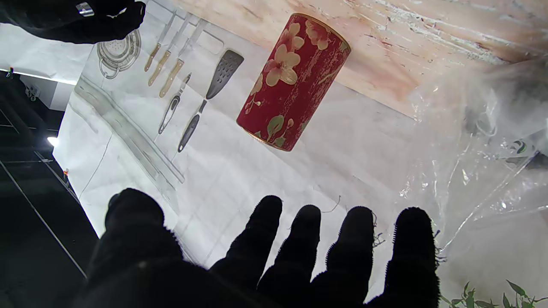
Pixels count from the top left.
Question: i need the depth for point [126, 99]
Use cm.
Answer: 88.6 centimeters or so.

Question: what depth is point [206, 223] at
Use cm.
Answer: Depth: 67.9 centimeters.

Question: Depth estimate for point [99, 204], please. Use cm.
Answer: Somewhere near 88.3 centimeters.

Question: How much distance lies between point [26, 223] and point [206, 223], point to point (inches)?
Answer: Around 90.0 inches.

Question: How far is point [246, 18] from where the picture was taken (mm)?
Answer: 460 millimeters from the camera.

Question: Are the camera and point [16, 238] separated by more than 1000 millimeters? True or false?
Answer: True.

